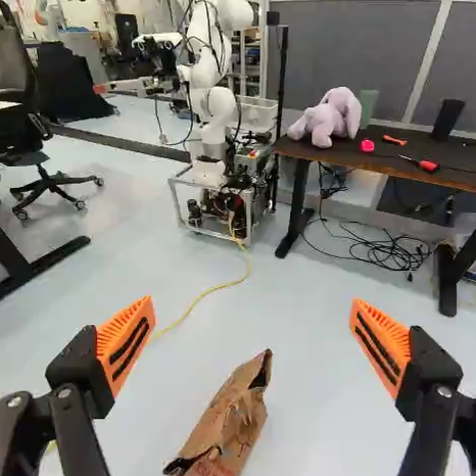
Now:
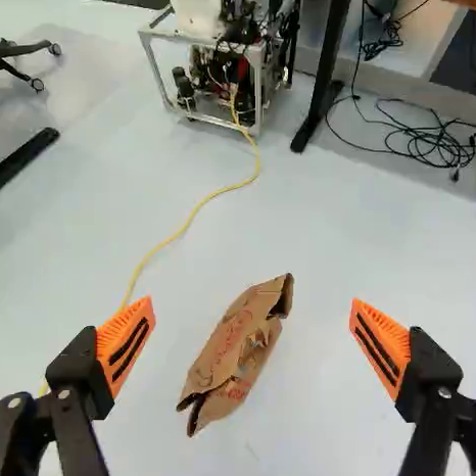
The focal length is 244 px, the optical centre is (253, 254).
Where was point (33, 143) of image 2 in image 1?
[67, 246]
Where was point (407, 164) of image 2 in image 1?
[369, 268]
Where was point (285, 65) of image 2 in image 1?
[270, 199]
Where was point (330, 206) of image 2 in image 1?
[309, 300]
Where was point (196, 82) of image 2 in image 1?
[204, 208]
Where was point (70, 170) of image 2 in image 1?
[93, 268]
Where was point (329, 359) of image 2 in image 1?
[315, 448]
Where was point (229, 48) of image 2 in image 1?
[229, 191]
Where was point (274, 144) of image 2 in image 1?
[261, 252]
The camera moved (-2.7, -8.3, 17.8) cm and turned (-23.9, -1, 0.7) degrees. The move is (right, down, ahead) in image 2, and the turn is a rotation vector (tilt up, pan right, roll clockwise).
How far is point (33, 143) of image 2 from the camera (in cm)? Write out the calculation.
Same point in image 1: (67, 246)
Lens distortion: too large to triangulate
Depth by eye ≈ 118.7 cm
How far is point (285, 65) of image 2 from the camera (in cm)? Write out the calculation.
Same point in image 1: (270, 199)
Lens distortion: small
Without the rotation = (270, 199) rotated by (23.9, 1, -0.7) degrees = (277, 72)
Disparity in x = 277 - 285 = -8 px, too small to triangulate
Depth by eye ≈ 126.7 cm
